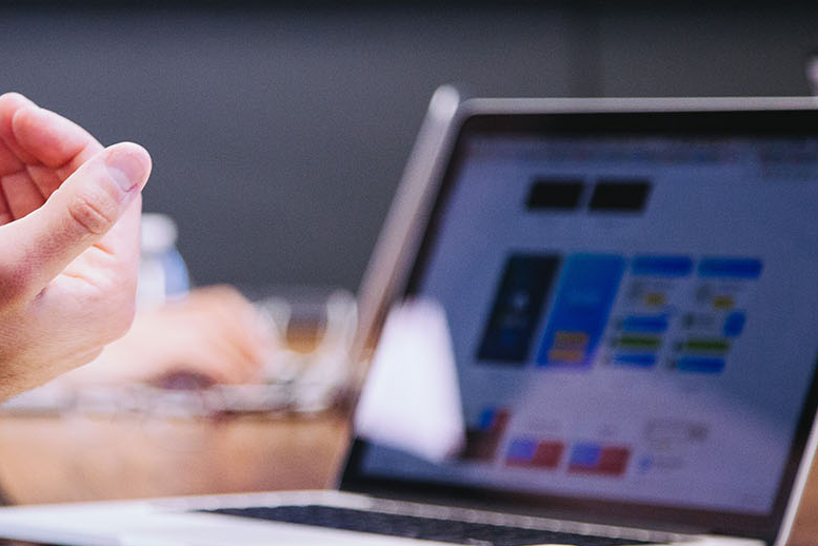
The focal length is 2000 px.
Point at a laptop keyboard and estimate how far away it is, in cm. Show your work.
Location: (422, 525)
Edge pixels: (206, 512), (652, 542)
Apparent size = √((652 - 206)² + (542 - 512)²) = 447 px
Real size ≈ 18.5 cm
Distance = focal length · real size / apparent size = 2000 · 18.5 / 447 = 82.8 cm
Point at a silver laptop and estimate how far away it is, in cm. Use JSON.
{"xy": [577, 343], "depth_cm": 87.6}
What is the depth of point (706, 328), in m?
0.841
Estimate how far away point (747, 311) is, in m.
0.831
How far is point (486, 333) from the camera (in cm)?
91.4
